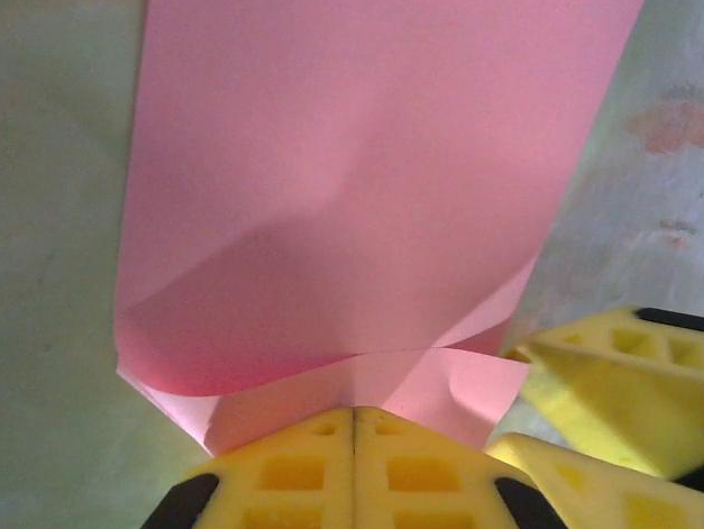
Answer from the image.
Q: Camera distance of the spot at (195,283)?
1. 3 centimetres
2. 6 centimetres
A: 2.
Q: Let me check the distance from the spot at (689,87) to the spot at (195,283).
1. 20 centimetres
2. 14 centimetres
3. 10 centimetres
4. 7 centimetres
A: 1.
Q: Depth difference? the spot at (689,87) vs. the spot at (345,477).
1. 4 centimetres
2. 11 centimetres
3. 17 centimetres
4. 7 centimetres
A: 2.
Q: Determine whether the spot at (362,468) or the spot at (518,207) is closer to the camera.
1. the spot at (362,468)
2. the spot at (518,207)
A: 1.
